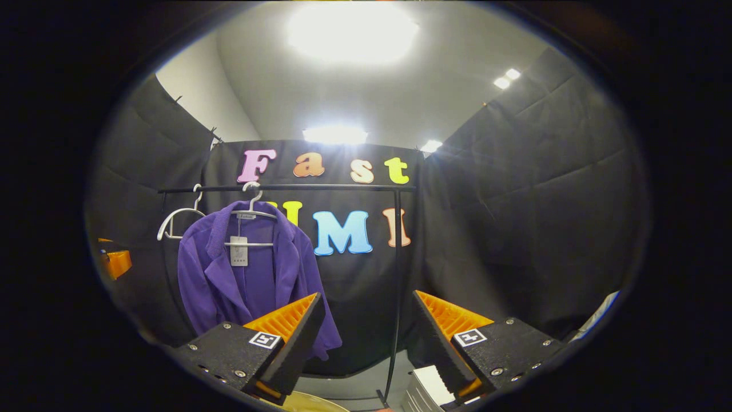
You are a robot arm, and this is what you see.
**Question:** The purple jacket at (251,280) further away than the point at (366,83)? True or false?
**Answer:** false

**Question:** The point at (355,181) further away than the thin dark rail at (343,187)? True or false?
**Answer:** true

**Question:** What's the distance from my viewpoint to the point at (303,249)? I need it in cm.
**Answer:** Looks like 52.2 centimeters.

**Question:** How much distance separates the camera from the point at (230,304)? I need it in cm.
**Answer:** Estimated at 30.2 centimeters.

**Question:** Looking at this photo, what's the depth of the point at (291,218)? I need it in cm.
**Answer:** 109.5 centimeters.

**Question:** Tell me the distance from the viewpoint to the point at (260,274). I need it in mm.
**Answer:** The point at (260,274) sits about 427 millimeters away.

